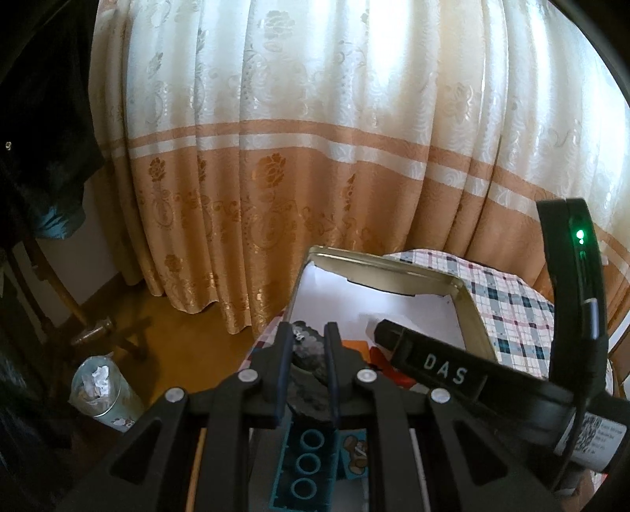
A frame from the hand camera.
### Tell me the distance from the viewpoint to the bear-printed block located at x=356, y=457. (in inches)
Around 4.4 inches

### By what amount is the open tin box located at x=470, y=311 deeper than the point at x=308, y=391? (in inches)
Around 4.6 inches

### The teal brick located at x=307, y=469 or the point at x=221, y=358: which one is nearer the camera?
The teal brick located at x=307, y=469

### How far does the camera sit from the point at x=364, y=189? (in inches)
Around 18.8 inches

